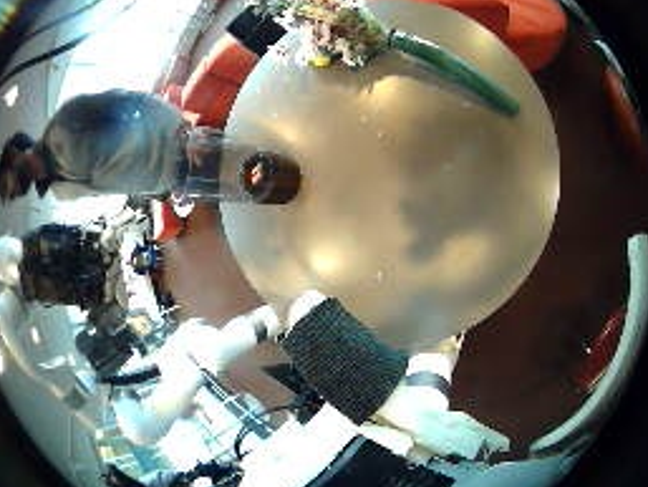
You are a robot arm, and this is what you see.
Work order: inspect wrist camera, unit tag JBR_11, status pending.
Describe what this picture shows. A fisheye view looks down on a round, shiny table with flowers and a clear glass-like object with a dark end, with white robot arms and dark red flooring around it.
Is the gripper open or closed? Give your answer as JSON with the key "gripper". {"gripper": "open"}
Could you tell me how far apart the spot near column 419, row 210 and the spot near column 268, row 180 really are? (Unit: cm) Leave out the unit. 28.1
distance from camera to the spot near column 419, row 210? (Unit: cm) Leave out the unit. 29.7
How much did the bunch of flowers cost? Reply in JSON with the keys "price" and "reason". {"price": null, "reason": "The photo can't show what the flowers cost."}
What depth does the camera see the spot near column 268, row 180 at? (Unit: cm) Leave out the unit. 34.8
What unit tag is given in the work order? The unit tag is JBR_11.
Distance of point column 298, row 71 from the lens? (Unit: cm) Leave out the unit. 36.6
